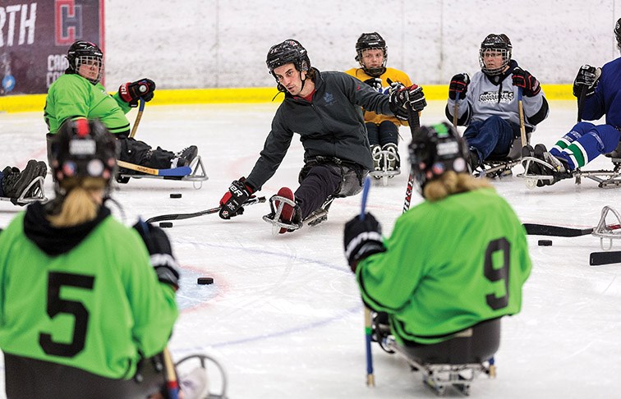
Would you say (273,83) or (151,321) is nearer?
(151,321)

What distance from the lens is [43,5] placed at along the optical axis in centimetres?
1944

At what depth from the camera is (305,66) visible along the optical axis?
9.51 m

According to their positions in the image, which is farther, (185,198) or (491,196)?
(185,198)

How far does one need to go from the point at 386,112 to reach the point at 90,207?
18.9ft

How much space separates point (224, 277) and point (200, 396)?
3.49 m

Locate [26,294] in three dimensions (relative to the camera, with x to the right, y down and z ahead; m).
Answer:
(-0.54, 0.18, 3.91)

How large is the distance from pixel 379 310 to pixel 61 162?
1.23 m

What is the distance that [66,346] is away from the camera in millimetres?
3857

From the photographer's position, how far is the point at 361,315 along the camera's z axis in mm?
6754

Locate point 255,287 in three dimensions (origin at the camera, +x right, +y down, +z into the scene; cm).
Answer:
(-21, 33, 758)

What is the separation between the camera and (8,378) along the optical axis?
417 centimetres

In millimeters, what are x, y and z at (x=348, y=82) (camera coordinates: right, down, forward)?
(184, -565, 9852)

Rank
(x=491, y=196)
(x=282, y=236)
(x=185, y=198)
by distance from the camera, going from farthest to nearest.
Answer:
(x=185, y=198)
(x=282, y=236)
(x=491, y=196)

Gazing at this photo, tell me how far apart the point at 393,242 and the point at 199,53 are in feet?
52.2

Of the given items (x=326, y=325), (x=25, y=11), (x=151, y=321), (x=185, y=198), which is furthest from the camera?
(x=25, y=11)

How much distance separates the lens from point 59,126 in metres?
11.6

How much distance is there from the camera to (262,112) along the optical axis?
19.7 metres

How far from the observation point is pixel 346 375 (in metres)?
5.48

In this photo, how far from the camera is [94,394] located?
3.96 m

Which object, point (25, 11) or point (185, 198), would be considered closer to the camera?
point (185, 198)

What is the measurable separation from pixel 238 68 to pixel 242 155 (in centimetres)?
562

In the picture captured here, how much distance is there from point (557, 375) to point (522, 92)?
7.31 meters
